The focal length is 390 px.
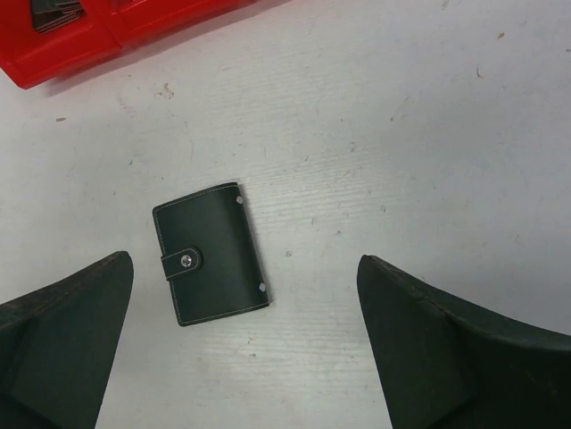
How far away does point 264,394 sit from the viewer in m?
0.317

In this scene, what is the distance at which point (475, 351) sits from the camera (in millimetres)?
75

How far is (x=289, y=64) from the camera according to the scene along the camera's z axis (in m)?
0.323

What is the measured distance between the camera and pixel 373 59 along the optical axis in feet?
1.006

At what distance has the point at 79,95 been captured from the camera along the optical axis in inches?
14.71

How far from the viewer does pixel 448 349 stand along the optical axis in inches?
3.34

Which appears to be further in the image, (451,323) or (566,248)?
(566,248)

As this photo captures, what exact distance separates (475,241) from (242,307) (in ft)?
0.584

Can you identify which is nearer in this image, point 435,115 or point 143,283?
point 435,115

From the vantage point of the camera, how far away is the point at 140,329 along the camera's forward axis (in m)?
0.347

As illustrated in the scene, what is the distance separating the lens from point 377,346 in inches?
5.01

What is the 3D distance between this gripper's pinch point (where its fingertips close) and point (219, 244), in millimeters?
165

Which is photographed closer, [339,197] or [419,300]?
[419,300]

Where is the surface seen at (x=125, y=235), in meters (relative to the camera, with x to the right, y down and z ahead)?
(-0.152, 0.020, 0.354)

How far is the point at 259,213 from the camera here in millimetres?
324

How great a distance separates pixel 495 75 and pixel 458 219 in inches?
4.14

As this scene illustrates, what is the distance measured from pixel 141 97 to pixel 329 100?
17.8 centimetres

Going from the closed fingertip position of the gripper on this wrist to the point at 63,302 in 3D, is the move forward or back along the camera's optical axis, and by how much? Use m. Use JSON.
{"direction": "back", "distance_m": 0.059}

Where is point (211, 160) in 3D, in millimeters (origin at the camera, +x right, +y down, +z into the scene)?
(-66, -47, 337)

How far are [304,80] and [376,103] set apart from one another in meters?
0.061

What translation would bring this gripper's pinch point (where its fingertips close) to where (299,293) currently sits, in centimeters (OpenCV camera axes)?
(2.7, 4.5, 16.5)

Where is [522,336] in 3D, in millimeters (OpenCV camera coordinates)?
(44, 23, 76)

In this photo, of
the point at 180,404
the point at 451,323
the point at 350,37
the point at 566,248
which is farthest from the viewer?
the point at 180,404

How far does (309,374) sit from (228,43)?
28.7 cm

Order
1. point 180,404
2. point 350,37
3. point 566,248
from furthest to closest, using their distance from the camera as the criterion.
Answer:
point 180,404 > point 350,37 > point 566,248

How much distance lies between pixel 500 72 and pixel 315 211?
16.4cm

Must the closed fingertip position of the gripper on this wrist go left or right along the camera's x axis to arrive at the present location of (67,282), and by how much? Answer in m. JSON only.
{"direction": "left", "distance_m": 0.045}
